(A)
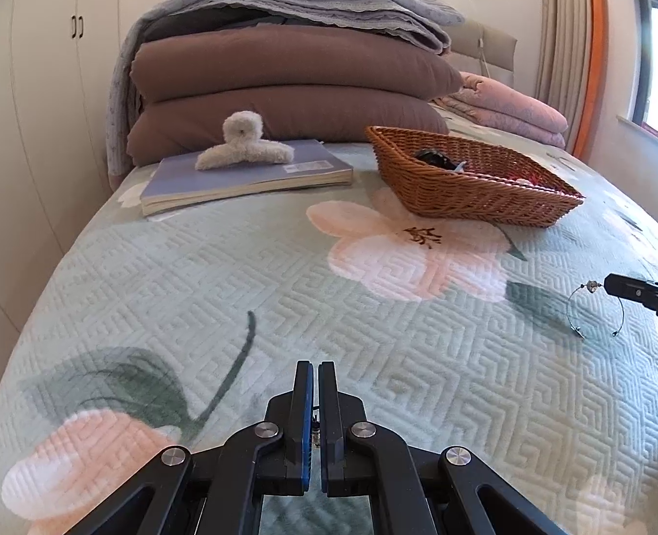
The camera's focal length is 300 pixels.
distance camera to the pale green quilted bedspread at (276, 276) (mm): 226
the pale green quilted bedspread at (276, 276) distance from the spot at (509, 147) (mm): 922
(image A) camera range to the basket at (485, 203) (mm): 294
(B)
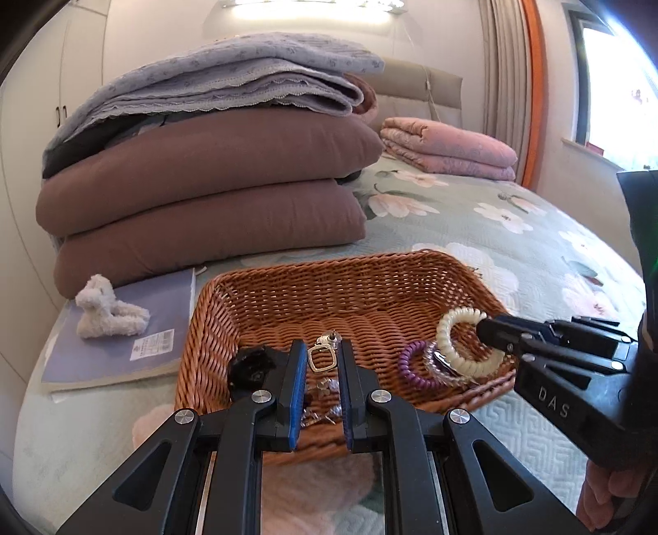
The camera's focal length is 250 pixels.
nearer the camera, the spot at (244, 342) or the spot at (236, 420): spot at (236, 420)
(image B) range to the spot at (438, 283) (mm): 284
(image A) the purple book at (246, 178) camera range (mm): 343
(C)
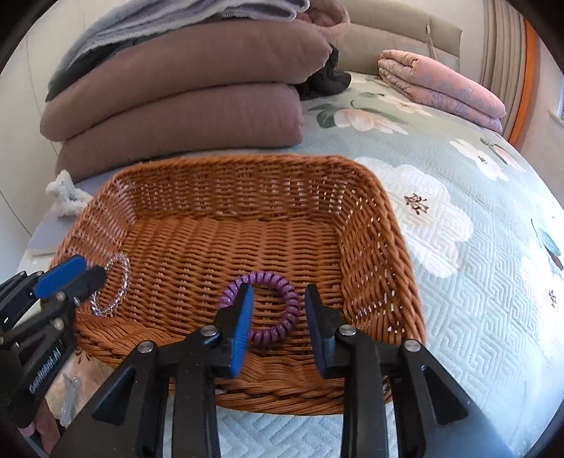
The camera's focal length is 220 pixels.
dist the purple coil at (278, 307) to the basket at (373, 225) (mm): 88
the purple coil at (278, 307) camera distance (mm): 148
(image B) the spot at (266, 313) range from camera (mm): 270
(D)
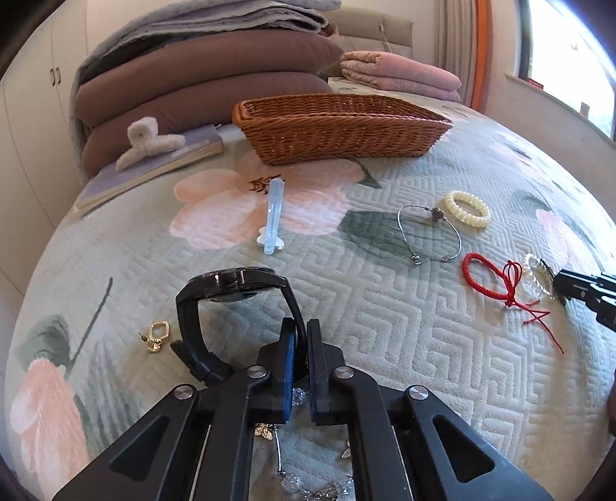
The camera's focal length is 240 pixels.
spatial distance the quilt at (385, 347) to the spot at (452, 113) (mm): 1012
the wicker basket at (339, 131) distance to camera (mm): 225
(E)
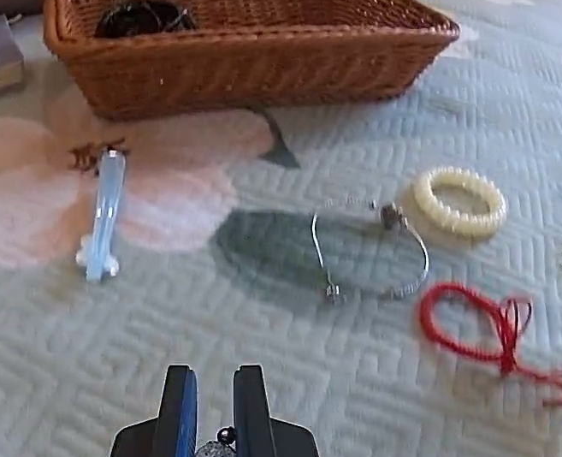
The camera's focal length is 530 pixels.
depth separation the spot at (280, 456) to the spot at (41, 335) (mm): 113
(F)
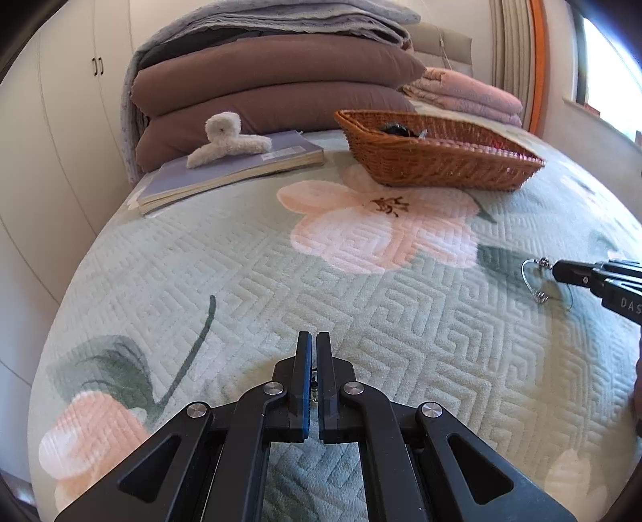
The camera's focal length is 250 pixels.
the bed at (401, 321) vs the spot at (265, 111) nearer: bed at (401, 321)
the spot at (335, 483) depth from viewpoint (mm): 81
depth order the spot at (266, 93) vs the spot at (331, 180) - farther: spot at (266, 93)
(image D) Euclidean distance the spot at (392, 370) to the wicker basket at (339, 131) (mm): 229
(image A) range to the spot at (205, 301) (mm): 200
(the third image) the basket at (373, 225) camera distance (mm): 142
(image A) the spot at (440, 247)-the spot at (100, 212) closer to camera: spot at (440, 247)
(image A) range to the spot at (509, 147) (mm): 781
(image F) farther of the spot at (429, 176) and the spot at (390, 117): spot at (390, 117)
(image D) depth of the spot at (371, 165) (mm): 258
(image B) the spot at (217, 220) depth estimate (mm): 336
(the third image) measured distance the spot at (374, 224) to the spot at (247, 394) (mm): 129
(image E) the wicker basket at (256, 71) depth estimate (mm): 323
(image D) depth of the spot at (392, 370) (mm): 109
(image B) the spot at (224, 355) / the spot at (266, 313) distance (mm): 71
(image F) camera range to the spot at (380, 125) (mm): 328
